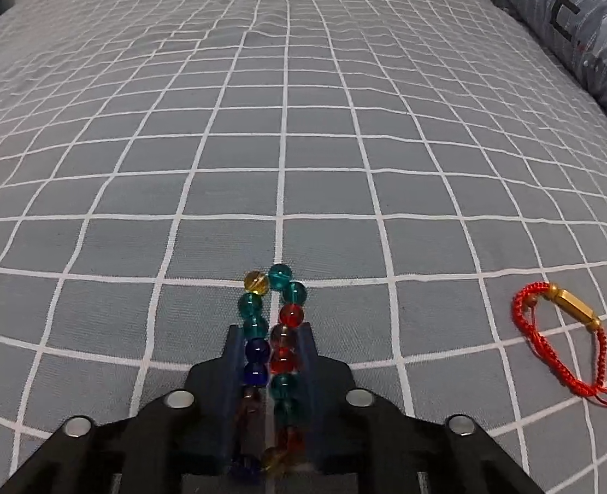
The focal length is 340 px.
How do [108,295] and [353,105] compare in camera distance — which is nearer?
[108,295]

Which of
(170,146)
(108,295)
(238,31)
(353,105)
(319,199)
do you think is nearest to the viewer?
(108,295)

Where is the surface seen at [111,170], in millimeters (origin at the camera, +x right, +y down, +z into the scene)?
(-114, -47, 175)

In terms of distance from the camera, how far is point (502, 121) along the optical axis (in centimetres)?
27.0

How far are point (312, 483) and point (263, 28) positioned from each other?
0.444 metres

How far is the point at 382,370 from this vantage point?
11.7 cm

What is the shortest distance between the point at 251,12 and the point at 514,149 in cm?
39.4

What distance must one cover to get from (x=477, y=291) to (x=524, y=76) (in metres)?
0.464

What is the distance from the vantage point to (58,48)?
0.347 meters

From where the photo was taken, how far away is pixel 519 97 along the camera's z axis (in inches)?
12.87

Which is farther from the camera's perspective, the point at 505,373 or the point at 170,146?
the point at 170,146

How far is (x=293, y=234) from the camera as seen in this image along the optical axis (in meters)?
0.155

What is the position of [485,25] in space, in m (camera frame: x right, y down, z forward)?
(0.399, -0.463, 0.519)

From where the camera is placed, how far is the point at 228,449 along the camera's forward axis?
62mm

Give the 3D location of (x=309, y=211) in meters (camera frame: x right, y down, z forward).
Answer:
(0.003, -0.017, 0.165)

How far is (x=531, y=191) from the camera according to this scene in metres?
0.200

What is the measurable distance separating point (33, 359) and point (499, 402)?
19.3 cm

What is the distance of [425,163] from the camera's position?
20.1 cm

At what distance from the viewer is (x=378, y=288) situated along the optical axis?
14.0 centimetres

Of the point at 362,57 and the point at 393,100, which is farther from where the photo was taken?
the point at 362,57

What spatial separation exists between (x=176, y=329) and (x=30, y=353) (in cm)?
6.9

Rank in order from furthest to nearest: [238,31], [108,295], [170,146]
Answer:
1. [238,31]
2. [170,146]
3. [108,295]

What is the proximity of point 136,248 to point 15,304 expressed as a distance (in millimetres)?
69
